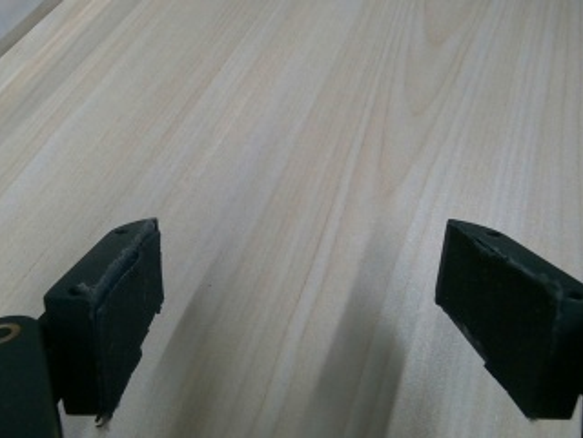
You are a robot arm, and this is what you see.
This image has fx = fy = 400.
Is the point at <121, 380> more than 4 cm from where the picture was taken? Yes
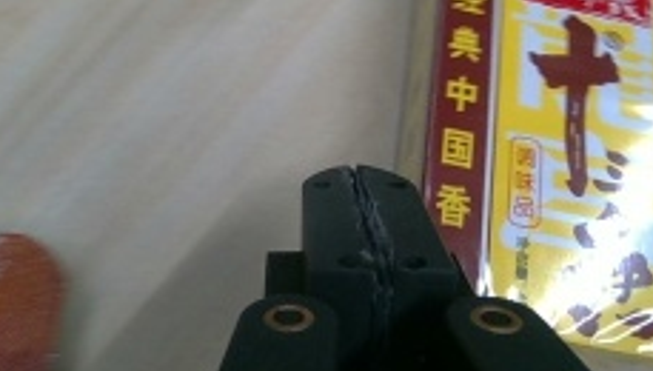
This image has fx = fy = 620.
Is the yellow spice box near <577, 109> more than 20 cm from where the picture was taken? No
